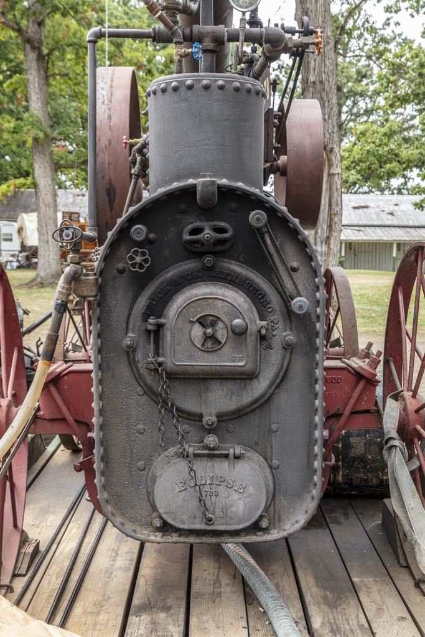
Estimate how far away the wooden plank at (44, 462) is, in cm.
434.0
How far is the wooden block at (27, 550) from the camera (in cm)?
289.8
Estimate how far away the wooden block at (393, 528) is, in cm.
309.1
